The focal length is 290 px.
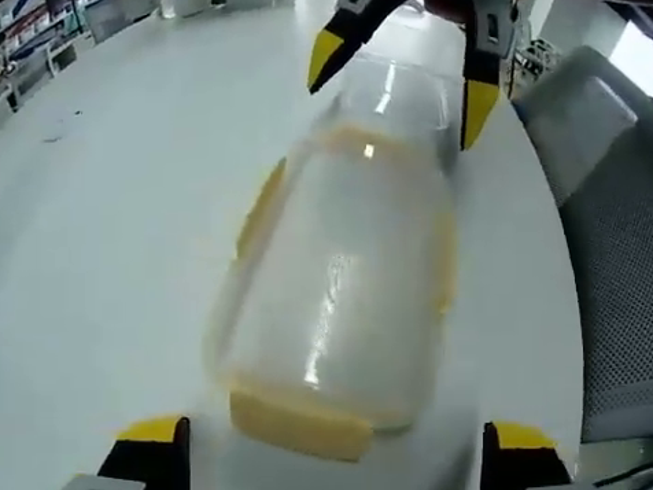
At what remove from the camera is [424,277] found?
15.6cm

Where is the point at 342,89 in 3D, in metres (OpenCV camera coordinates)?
(0.014, -0.160, 0.268)

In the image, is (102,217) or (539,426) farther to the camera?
(102,217)

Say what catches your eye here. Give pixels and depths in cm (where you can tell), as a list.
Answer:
- clear plastic container [342, 294]
- white table [82, 224]
- yellow latch [301, 419]: 11.3 cm

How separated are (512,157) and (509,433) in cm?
25.5

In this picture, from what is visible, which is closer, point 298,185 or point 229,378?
point 229,378

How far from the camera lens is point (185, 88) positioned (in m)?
0.27

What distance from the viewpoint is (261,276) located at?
15.0 centimetres

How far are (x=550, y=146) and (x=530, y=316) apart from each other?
10.65 inches

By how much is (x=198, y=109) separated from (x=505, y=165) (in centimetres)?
29.4

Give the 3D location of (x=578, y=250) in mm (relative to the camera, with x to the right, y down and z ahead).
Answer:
(238, -6, 200)

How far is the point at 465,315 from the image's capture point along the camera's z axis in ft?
0.48

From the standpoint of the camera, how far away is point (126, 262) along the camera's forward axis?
0.496 feet

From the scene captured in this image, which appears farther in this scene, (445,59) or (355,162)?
(445,59)

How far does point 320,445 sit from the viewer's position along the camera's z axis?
0.349 feet

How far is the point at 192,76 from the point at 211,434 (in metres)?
0.37

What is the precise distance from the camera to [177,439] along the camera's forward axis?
0.07 m

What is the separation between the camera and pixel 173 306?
0.14 metres
